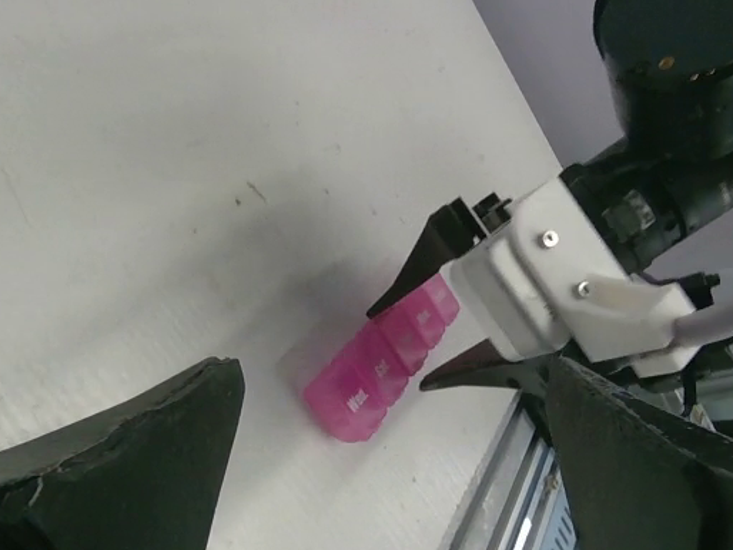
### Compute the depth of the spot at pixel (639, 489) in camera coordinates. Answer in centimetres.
Looks like 8.7 cm.

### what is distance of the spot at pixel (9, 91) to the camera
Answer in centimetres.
Looks like 24.3 cm.

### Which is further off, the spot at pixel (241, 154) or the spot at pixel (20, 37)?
That would be the spot at pixel (241, 154).

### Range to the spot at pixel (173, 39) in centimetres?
Approximately 31.8 cm.

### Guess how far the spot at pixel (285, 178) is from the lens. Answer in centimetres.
Maybe 34.2 cm.

